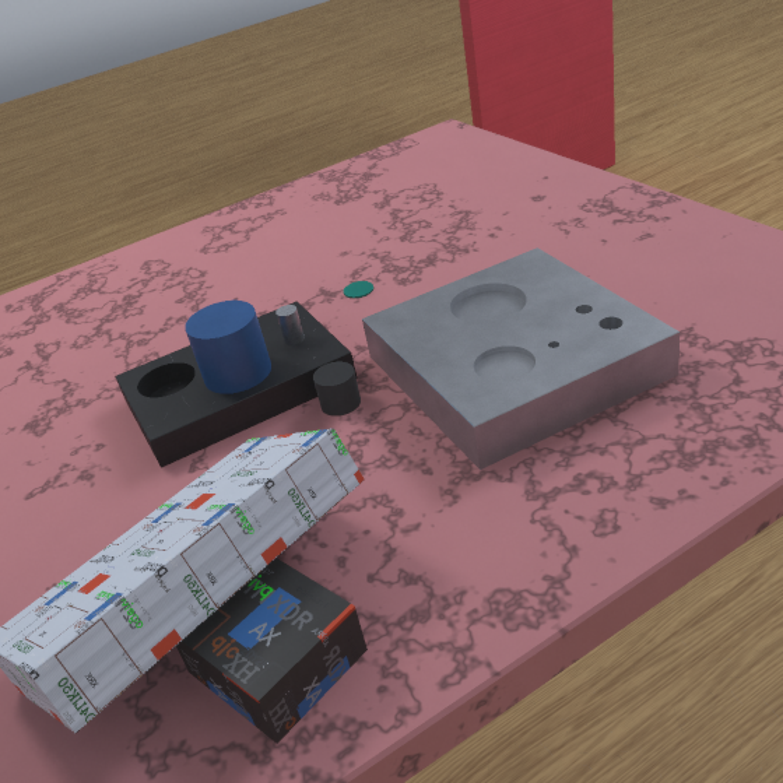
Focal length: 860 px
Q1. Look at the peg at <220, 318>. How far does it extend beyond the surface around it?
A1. 4 cm

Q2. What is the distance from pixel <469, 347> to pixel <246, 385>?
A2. 15 cm

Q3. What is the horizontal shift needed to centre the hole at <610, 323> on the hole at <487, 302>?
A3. 9 cm

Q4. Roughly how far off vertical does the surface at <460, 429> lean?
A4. 0 degrees

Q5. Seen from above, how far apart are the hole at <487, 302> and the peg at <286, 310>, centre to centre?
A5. 14 cm

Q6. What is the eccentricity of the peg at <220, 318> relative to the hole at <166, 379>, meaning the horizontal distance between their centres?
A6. 5 cm

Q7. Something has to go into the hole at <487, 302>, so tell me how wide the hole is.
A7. 5 cm

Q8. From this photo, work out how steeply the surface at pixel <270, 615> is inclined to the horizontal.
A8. 0 degrees

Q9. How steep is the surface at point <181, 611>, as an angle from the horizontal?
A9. 63 degrees

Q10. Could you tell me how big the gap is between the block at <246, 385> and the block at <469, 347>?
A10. 2 cm

